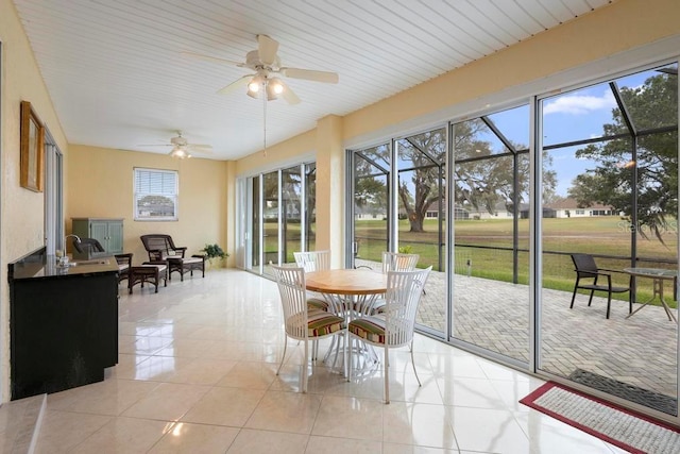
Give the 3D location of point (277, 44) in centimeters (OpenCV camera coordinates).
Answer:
(-49, -145, 268)

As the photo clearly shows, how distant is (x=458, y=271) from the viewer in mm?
3676

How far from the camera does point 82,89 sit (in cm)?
405

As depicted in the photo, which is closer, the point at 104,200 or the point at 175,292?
the point at 175,292

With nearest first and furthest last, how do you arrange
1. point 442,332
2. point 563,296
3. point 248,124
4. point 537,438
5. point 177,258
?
1. point 537,438
2. point 563,296
3. point 442,332
4. point 248,124
5. point 177,258

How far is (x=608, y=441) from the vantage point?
2029 millimetres

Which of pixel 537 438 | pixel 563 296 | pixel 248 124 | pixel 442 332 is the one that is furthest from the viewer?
pixel 248 124

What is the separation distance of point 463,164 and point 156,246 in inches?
274

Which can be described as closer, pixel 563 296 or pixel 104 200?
pixel 563 296

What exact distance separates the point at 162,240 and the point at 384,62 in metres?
6.68

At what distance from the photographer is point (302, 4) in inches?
95.3

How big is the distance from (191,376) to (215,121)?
12.9 feet

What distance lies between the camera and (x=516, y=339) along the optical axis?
340cm

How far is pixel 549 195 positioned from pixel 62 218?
699 centimetres

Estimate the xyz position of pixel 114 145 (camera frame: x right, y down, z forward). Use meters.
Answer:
(-4.79, -1.74, 7.16)

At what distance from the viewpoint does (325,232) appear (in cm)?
501

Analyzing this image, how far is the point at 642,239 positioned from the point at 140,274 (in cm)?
680

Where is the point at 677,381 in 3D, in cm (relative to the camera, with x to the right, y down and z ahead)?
(220, 101, 221)

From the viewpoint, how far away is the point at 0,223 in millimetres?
2205

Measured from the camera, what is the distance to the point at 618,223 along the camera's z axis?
2.72 meters

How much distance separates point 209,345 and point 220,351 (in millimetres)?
245

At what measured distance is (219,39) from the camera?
2889 millimetres

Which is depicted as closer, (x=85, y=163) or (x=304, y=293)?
(x=304, y=293)
